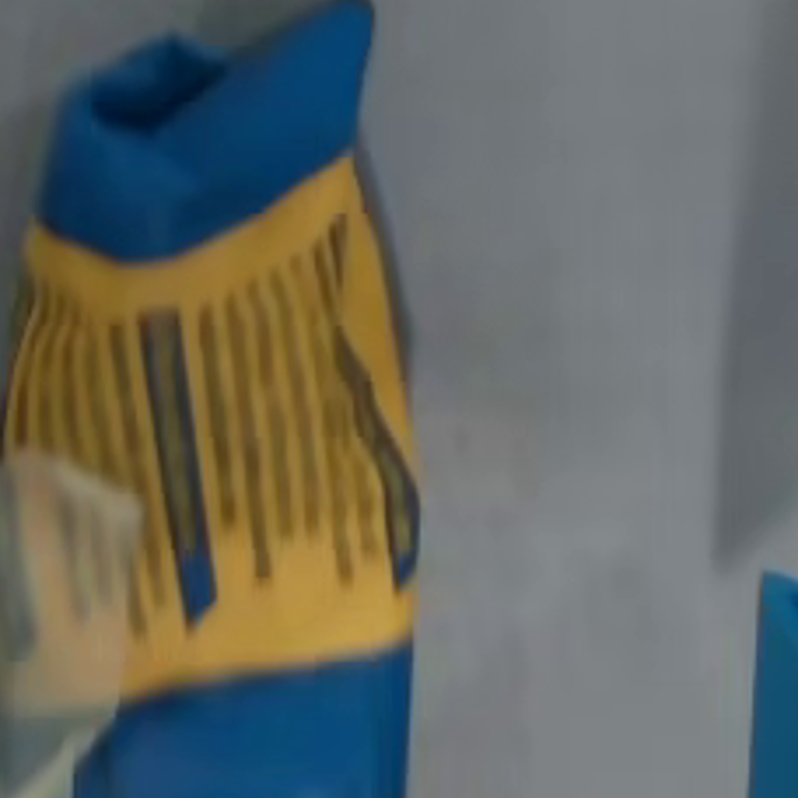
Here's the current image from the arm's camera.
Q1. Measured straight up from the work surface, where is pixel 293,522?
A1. 24 mm

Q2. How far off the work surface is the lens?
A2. 201 mm

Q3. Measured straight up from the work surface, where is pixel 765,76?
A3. 0 mm

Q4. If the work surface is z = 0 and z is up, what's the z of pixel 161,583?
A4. 25 mm

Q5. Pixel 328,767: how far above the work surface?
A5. 23 mm

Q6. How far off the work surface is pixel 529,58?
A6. 0 mm

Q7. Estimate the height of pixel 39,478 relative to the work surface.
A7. 26 mm

